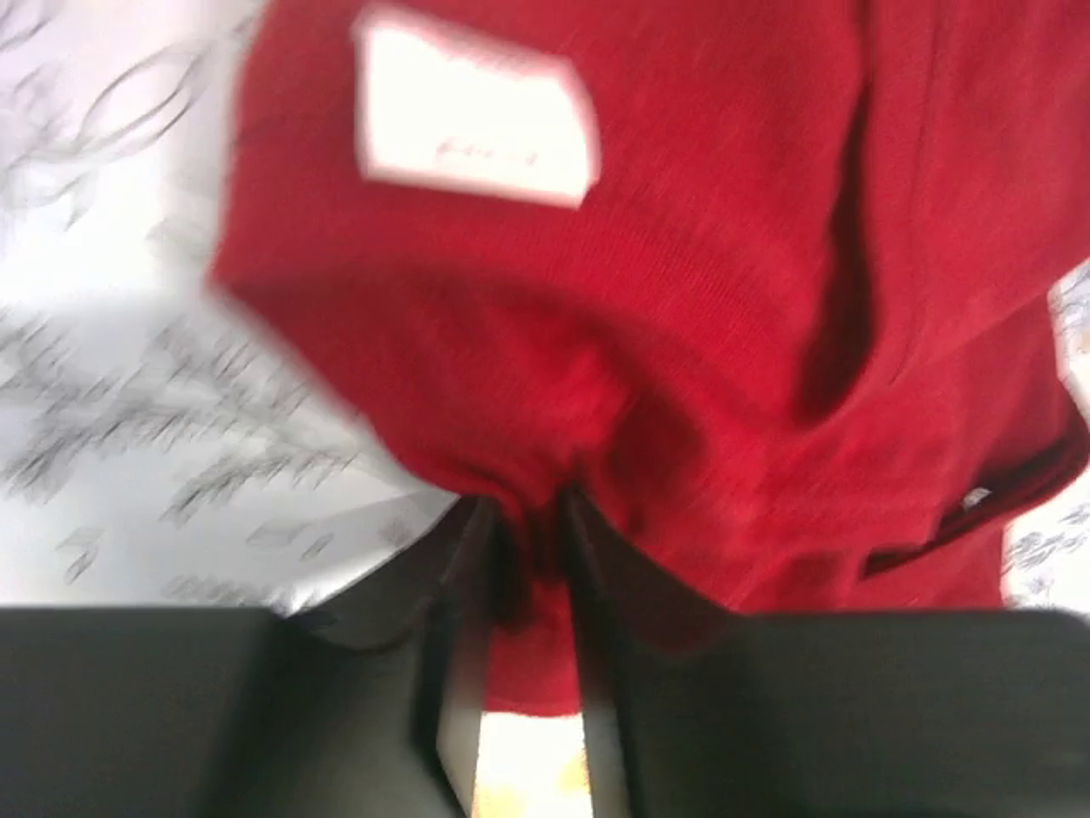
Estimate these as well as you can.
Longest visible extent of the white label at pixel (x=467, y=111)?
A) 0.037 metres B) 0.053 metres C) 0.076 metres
A
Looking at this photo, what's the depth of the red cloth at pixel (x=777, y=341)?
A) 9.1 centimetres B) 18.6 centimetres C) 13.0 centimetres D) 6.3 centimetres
C
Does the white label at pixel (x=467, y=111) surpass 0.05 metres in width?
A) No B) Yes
A
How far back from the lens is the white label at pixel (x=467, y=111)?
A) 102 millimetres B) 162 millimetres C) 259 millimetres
A
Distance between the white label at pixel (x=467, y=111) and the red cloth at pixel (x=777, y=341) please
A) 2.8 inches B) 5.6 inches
A
